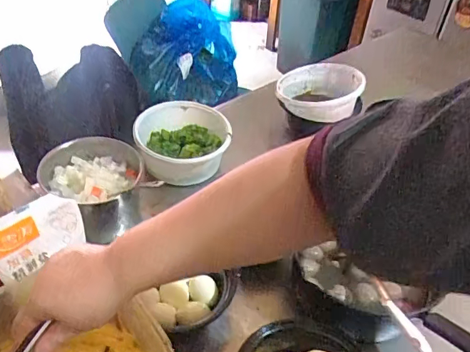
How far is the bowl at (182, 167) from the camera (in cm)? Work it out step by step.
Edges: (132, 136), (232, 136)
Actual span ~ 20.4 cm
Span in the image = 232 - 132 = 100 px
Focal length ~ 460 px
Depth = focal length * actual span / span in the image = 460 * 20.4 / 100 = 93.8 cm
